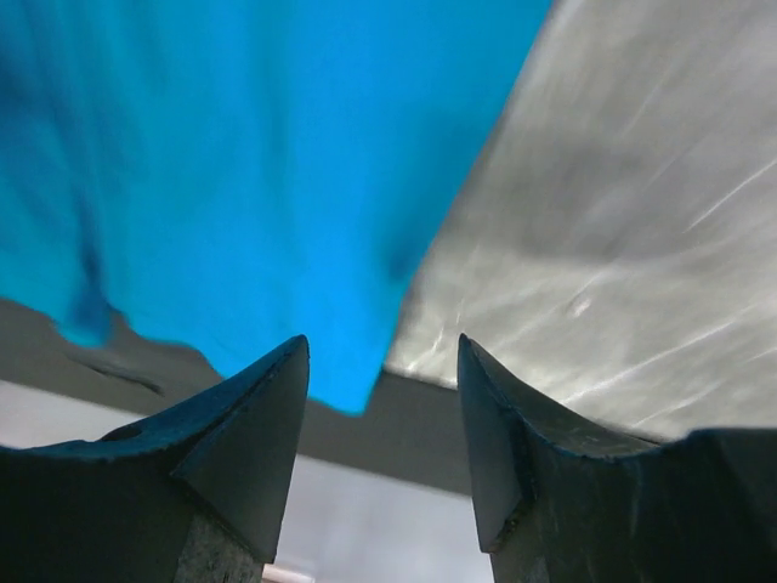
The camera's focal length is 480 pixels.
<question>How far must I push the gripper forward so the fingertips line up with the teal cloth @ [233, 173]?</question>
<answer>2.3 in</answer>
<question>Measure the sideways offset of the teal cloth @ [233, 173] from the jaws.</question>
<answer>2.1 in left</answer>
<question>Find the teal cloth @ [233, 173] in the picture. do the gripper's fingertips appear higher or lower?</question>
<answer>lower</answer>
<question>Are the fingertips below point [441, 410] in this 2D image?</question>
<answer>no</answer>
